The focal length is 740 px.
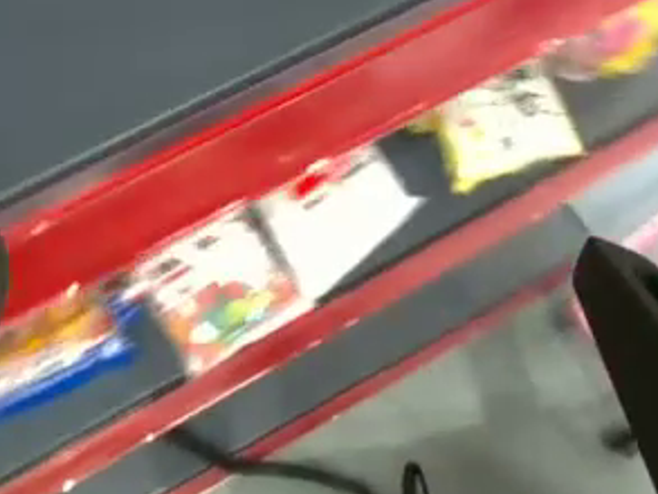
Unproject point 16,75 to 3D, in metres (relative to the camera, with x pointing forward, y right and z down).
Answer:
(0.257, -0.114, -0.062)

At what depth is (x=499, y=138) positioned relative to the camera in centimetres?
72.2

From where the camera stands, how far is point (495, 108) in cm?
72.9

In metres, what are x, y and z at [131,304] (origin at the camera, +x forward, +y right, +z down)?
(0.637, -0.178, 0.052)

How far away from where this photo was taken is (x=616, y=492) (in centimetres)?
117.0

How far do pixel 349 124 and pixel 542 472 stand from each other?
1010 millimetres

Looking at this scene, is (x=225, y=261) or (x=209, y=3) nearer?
(x=209, y=3)

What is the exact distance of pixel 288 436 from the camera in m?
1.041

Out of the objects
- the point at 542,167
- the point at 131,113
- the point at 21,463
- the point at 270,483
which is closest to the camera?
the point at 131,113

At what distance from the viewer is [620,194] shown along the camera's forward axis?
1.307m

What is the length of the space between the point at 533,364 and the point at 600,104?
545 mm

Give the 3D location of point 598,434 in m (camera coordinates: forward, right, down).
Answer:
(1.189, 0.420, 0.300)

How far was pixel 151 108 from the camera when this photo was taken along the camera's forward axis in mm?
255

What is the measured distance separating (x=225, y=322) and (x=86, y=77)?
1.327 ft

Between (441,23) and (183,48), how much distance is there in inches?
3.84

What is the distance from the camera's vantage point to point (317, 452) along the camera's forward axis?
3.656 ft

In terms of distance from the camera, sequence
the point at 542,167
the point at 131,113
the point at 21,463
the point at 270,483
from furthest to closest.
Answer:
the point at 270,483, the point at 542,167, the point at 21,463, the point at 131,113

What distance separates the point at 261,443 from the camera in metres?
1.023

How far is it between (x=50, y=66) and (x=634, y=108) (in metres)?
0.658

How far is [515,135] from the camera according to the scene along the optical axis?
2.384 ft

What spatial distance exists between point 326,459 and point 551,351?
402 mm

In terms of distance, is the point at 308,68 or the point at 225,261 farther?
the point at 225,261

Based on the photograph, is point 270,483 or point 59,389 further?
point 270,483
